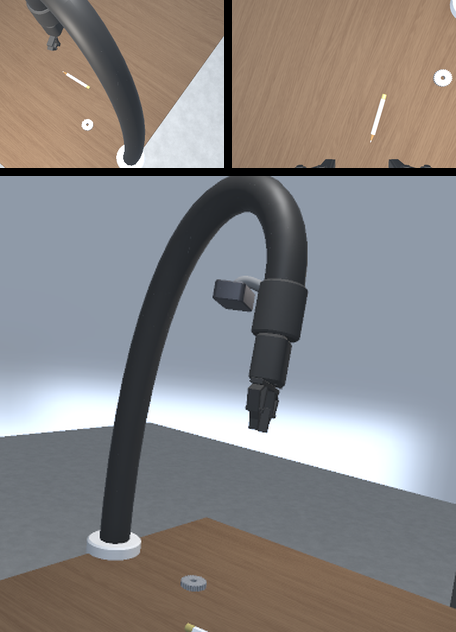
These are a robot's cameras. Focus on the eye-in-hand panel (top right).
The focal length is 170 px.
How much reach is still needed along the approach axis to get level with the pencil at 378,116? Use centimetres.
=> Roughly 26.4 centimetres
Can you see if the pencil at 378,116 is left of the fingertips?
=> No
